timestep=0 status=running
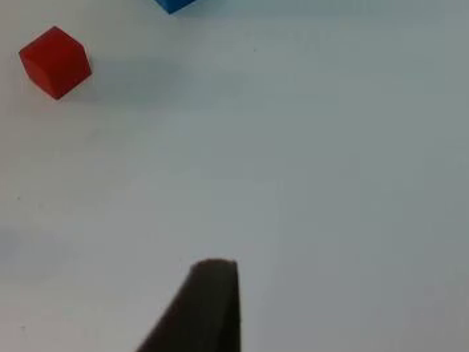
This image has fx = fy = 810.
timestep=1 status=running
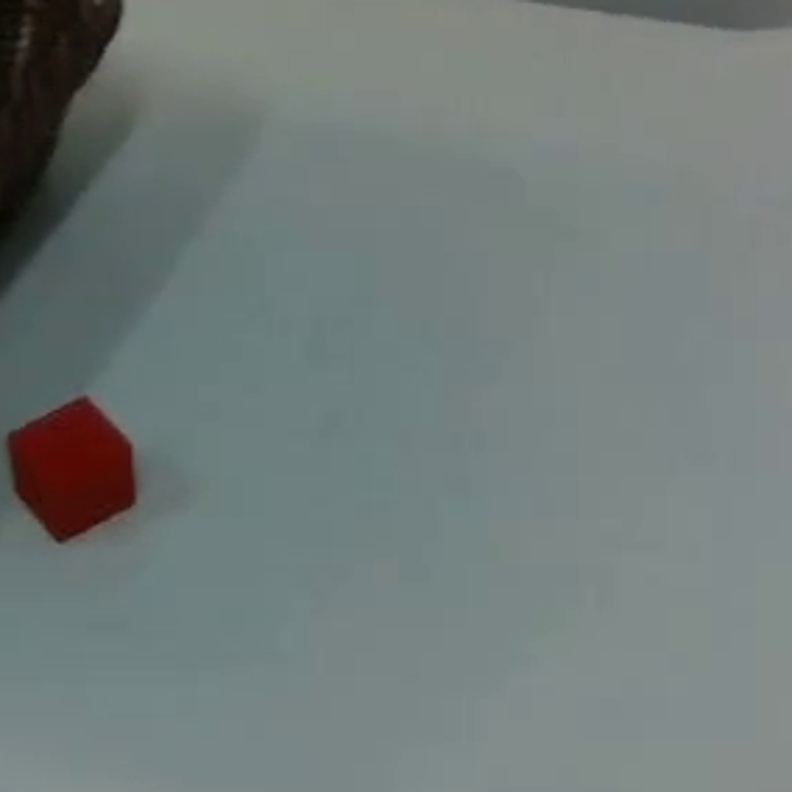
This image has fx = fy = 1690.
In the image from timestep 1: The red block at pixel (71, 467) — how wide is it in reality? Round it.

4 cm

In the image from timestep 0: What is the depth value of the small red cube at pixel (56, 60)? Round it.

50 cm

